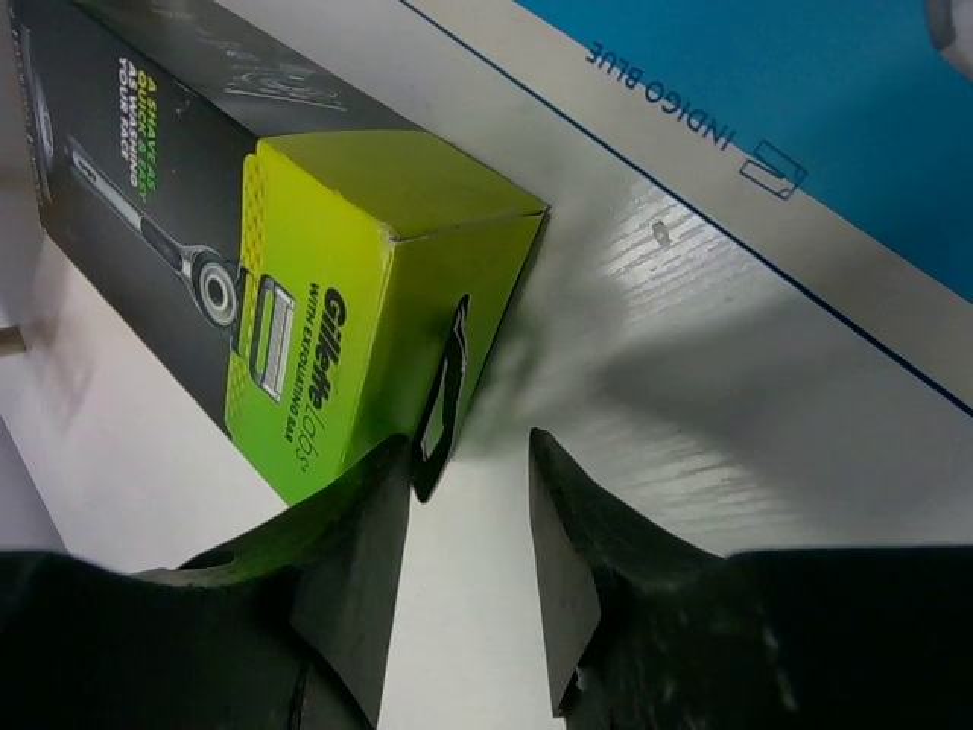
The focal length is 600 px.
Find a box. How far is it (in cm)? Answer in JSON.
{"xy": [312, 257], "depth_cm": 13.3}
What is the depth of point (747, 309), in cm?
13.0
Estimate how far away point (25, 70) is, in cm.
19.6
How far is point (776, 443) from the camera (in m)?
0.135
